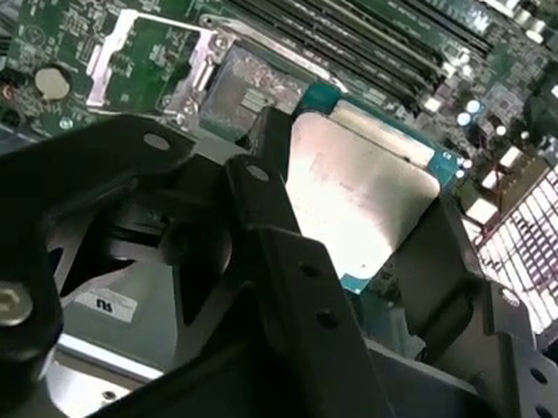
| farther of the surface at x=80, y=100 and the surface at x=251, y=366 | the surface at x=80, y=100 |
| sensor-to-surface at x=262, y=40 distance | 328 mm |
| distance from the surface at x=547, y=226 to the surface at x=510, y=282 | 37 mm |
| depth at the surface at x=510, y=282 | 307 mm |
